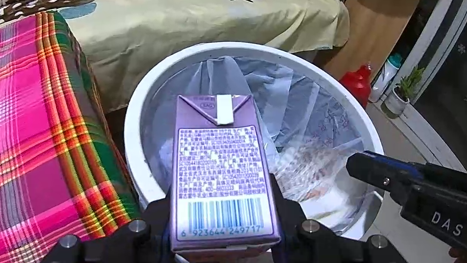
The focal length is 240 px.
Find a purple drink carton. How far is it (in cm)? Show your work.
Location: (220, 170)
Opposite edges: (171, 174), (268, 167)
Apparent size = sqrt((268 - 171)^2 + (174 - 167)^2) = 97 px
Real size ≈ 3.8 cm
Depth = focal length * real size / apparent size = 240 * 3.8 / 97 = 9.4 cm
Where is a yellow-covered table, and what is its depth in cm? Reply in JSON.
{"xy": [187, 8], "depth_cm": 50.5}
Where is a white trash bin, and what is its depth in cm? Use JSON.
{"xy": [137, 108], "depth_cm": 18.1}
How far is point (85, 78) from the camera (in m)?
0.285
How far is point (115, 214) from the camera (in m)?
0.128
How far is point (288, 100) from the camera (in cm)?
30.3
